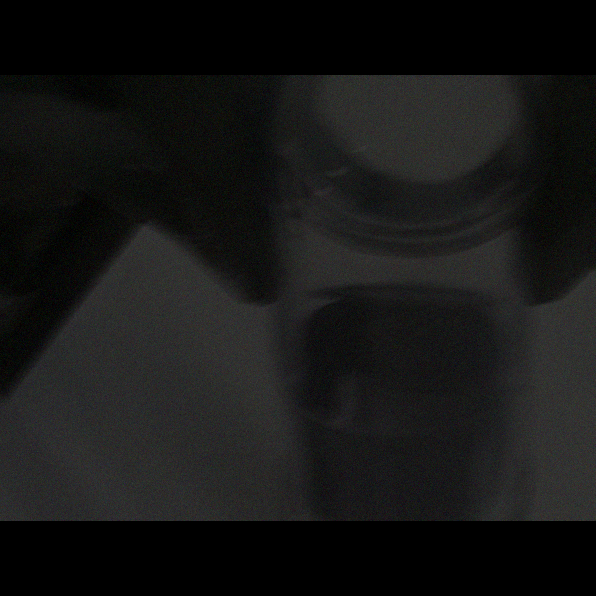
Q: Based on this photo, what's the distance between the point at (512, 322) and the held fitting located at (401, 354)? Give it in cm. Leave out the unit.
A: 2.0
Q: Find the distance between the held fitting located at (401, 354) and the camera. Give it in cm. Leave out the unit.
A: 13.1
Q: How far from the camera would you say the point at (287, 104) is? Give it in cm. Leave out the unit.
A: 11.8
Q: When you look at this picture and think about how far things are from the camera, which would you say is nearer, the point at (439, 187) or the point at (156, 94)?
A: point at (156, 94)
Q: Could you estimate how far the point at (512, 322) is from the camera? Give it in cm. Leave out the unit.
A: 13.2
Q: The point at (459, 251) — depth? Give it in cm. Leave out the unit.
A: 11.9
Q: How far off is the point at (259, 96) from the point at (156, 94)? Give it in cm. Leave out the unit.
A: 5.1
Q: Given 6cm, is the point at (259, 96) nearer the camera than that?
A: No.
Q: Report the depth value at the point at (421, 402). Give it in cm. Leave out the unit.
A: 13.5
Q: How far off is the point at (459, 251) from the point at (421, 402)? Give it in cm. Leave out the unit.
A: 3.0
